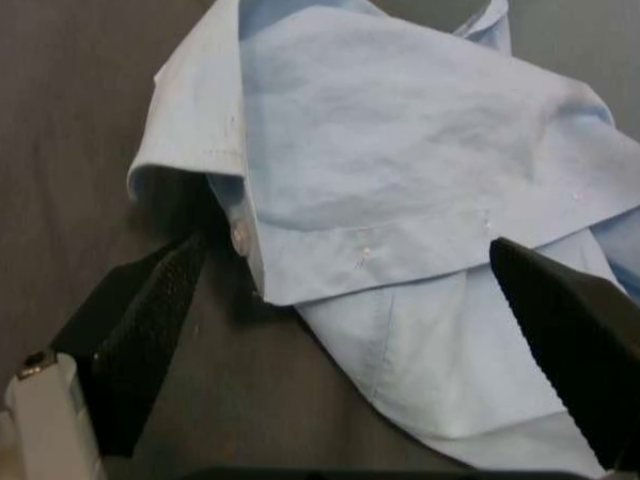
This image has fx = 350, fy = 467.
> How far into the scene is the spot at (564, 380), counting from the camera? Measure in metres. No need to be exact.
~0.09 m
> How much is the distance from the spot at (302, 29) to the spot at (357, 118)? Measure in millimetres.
~48 mm
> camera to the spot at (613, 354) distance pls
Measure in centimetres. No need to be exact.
~8 cm
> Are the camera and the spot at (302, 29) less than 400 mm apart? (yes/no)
yes
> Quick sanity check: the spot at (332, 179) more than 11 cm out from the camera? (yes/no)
yes
